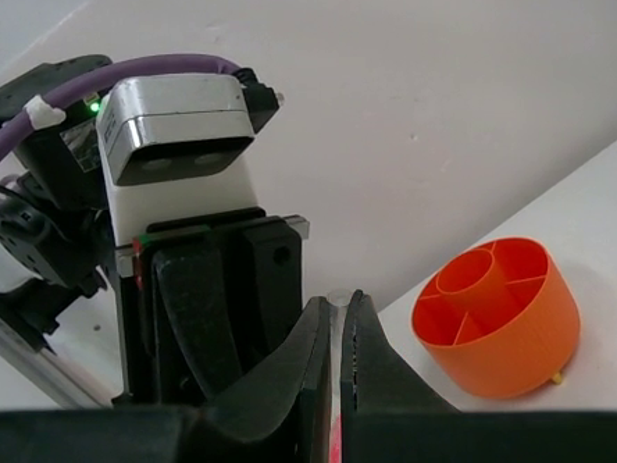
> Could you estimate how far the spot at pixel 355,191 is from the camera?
Looks like 77.7 cm.
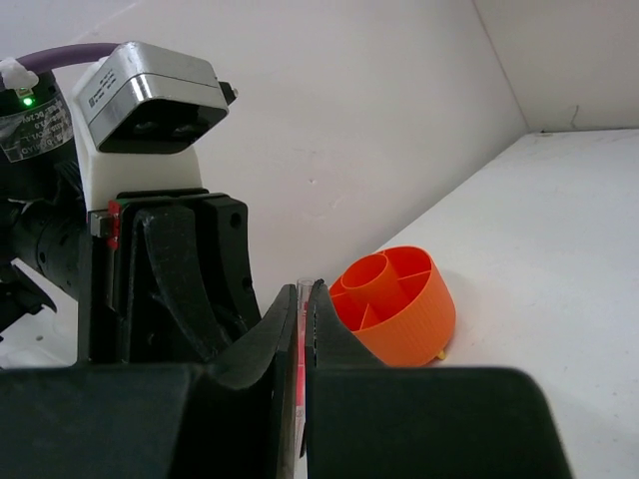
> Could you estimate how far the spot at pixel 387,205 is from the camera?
Looks like 77.5 cm.
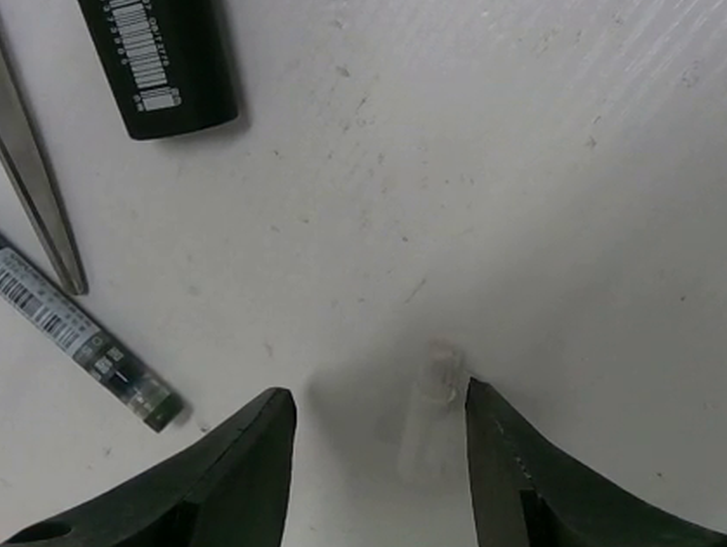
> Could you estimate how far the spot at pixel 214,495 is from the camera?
Looks like 8.7 cm.
